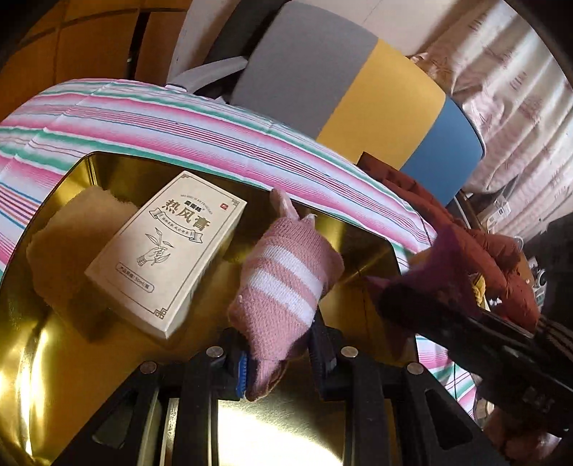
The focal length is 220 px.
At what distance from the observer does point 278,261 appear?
93 mm

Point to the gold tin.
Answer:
(52, 341)

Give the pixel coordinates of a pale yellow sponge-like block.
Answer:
(66,244)

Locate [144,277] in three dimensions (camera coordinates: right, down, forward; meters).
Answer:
(-0.062, 0.018, 0.081)

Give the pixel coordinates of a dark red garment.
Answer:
[477, 244]

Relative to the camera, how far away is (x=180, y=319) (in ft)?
0.31

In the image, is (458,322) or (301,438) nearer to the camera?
(458,322)

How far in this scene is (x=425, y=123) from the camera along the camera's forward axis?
695 mm

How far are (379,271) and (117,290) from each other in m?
0.20

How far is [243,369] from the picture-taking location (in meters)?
0.07

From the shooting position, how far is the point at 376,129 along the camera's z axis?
0.75m

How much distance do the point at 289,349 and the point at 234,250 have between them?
9.9 cm

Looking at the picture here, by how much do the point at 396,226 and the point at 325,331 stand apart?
27.4cm

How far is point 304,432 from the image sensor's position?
0.354 ft

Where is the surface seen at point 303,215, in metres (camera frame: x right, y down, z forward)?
(0.013, -0.013, 0.167)

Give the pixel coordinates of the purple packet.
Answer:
[445, 258]

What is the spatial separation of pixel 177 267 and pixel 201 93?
0.94m

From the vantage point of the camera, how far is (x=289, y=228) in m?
0.10

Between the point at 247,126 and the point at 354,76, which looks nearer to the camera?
the point at 247,126

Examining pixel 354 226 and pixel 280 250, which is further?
pixel 354 226

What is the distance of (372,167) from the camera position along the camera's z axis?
489 mm
